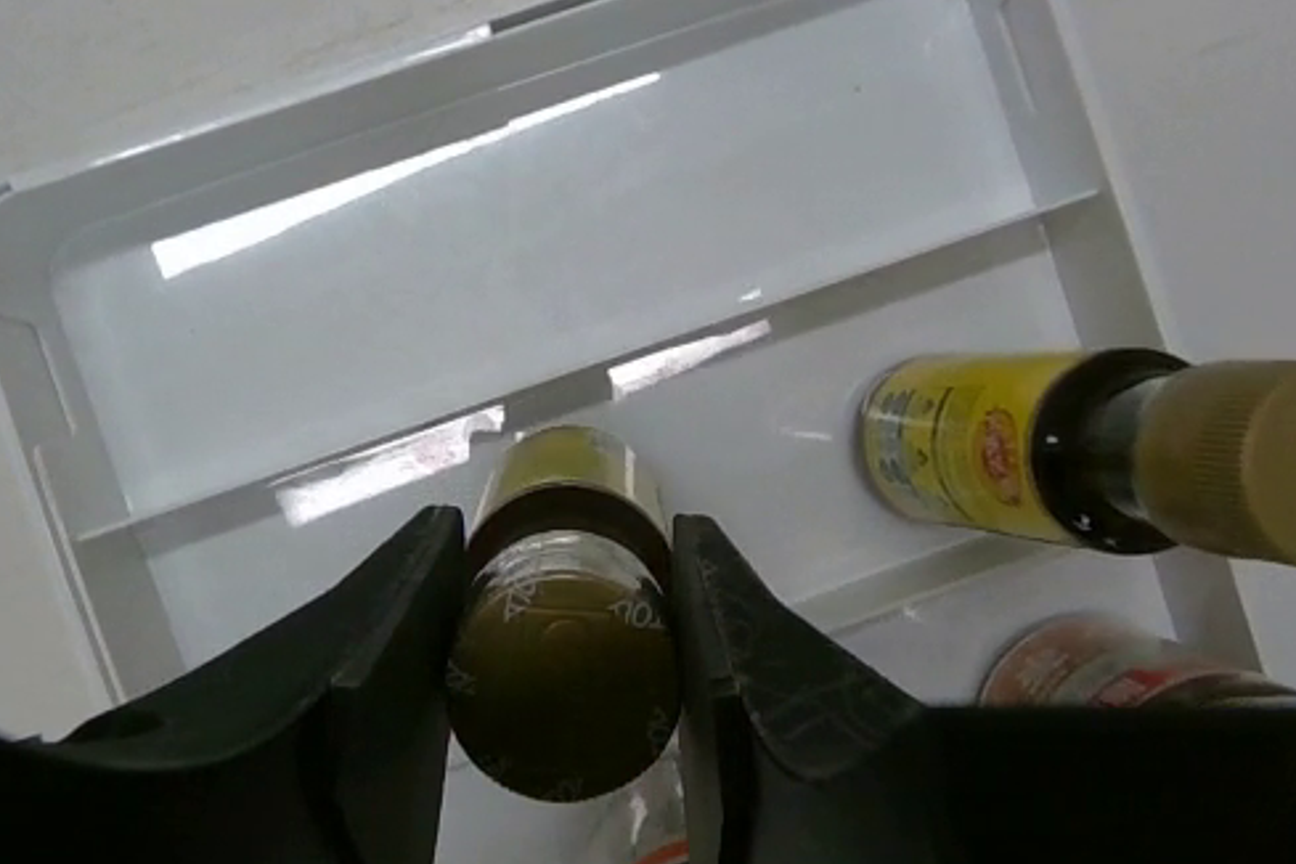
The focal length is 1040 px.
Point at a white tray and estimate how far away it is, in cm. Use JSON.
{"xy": [674, 200], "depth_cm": 28.0}
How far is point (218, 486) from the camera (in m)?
0.275
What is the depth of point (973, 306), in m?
0.283
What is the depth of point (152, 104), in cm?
28.4
